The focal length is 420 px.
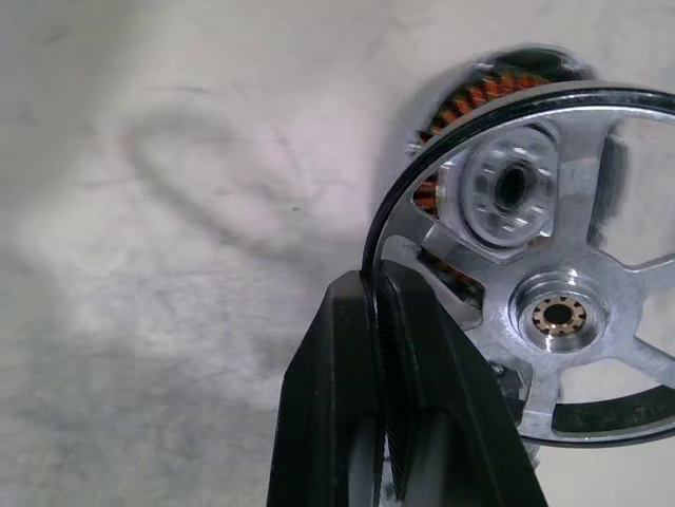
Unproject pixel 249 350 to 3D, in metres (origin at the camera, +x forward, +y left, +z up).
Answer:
(0.157, 0.031, -0.036)

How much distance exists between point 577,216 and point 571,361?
3.4cm

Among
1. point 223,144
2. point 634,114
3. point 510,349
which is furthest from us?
point 223,144

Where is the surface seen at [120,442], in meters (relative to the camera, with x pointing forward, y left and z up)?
(0.155, 0.079, -0.071)

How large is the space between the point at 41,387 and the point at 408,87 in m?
0.169

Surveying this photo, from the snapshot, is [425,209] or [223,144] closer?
[425,209]

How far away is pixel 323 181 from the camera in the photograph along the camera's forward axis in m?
0.150

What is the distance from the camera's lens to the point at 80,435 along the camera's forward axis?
15.2 cm

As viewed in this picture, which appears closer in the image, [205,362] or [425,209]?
[425,209]

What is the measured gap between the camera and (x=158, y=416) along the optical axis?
156 mm

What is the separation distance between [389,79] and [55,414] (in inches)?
6.68

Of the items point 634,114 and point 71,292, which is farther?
point 71,292

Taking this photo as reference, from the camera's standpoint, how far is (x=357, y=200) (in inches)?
6.09

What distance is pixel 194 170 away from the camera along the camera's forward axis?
0.459 feet

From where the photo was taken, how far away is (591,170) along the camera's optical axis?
80 millimetres

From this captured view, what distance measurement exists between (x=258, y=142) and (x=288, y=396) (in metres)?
0.100

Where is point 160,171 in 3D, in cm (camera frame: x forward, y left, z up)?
(13.8, 5.7, 2.7)

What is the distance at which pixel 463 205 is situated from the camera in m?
0.096

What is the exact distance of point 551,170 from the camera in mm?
88

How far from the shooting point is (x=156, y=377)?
0.502ft

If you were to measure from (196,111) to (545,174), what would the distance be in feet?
0.347

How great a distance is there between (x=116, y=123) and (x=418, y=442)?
128mm

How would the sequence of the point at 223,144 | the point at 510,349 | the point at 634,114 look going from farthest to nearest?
1. the point at 223,144
2. the point at 510,349
3. the point at 634,114
